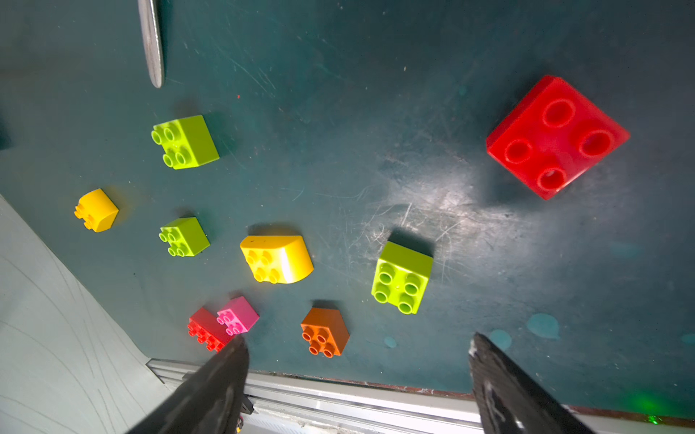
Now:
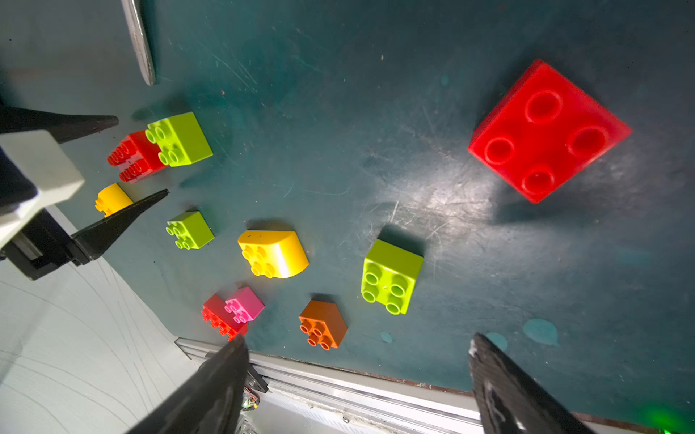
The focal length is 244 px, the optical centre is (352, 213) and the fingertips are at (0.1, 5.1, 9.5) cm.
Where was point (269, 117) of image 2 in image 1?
[285, 121]
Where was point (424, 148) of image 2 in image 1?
[440, 153]
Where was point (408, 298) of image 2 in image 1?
[420, 297]
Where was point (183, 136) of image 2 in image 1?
[192, 138]
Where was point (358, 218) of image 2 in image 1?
[370, 221]
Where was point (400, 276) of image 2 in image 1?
[413, 275]
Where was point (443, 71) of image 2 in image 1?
[461, 82]
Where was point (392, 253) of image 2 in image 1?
[404, 253]
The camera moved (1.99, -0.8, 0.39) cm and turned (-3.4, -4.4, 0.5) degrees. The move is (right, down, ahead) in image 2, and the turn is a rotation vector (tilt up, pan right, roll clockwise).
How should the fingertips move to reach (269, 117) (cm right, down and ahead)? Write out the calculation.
Match in image 1: (285, 121)
Lens distortion: small
With the camera's turn undone = (285, 121) rotated by (3.4, 4.4, -0.5) degrees = (303, 106)
Shift in x = 303 − 269 = 34 px
Pixels from centre = 303 − 352 = -49 px
Depth = (focal length × move right − pixels from centre × move ahead) / shift = (244 × 1.99 − (-49) × 0.39) / 34 = (485.56 − (-19.11)) / 34 = 504.67 / 34 = 14.8 cm
Right of the camera ≈ -5.1 cm
Down from the camera ≈ -5.5 cm
From the fingertips = (right, down, depth) − fingertips = (-5.1, -5.5, 14.8) − (0.1, 5.1, 9.5) = (-5.2, -10.6, 5.3) cm
Would closing now pinch that exact spot? no
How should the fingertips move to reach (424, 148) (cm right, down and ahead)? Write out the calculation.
Match in image 1: (440, 153)
Lens distortion: small
With the camera's turn undone = (440, 153) rotated by (3.4, 4.4, -0.5) degrees = (463, 134)
Shift in x = 463 − 424 = 39 px
Pixels from centre = 463 − 352 = 111 px
Depth = (focal length × move right − pixels from centre × move ahead) / shift = (244 × 1.99 − 111 × 0.39) / 39 = (485.56 − 43.29) / 39 = 442.27 / 39 = 11.3 cm
Right of the camera ≈ 3.4 cm
Down from the camera ≈ -2.8 cm
From the fingertips = (right, down, depth) − fingertips = (3.4, -2.8, 11.3) − (0.1, 5.1, 9.5) = (3.3, -7.9, 1.8) cm
Would closing now pinch that exact spot? no
